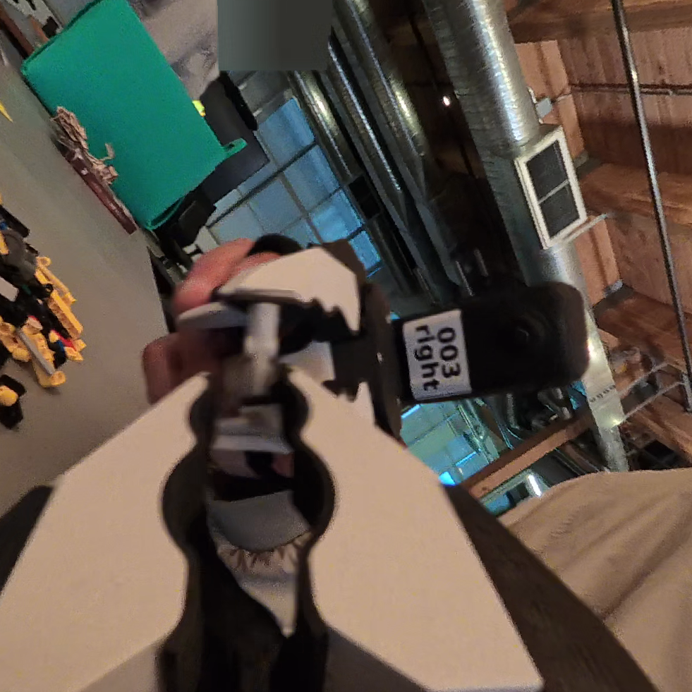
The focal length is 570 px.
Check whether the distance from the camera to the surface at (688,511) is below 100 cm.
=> yes
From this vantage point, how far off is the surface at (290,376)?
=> ~12.8 cm
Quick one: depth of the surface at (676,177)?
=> ~422.9 cm
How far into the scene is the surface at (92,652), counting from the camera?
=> ~5.9 cm
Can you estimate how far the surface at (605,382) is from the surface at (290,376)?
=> ~534.9 cm
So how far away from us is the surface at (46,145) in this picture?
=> ~88.7 cm
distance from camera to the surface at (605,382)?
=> ~505.8 cm
